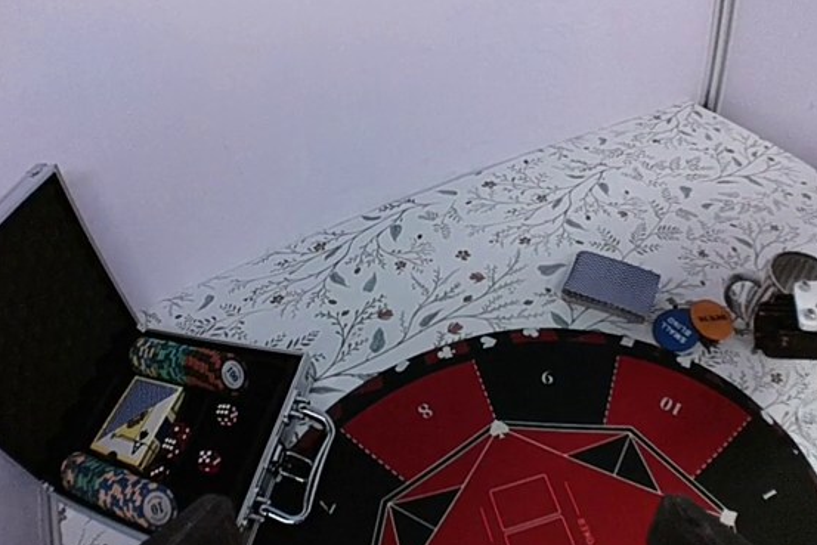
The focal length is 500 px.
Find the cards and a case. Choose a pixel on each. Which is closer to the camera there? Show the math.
Cards: at (612, 287), depth ≈ 47.3 cm
Case: at (48, 310), depth ≈ 34.6 cm
Comparison: 34.6 < 47.3
Closer to the camera: case
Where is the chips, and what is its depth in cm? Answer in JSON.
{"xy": [186, 364], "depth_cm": 42.2}
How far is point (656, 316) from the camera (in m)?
0.47
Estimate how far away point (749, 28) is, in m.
0.71
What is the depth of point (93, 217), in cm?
44.4
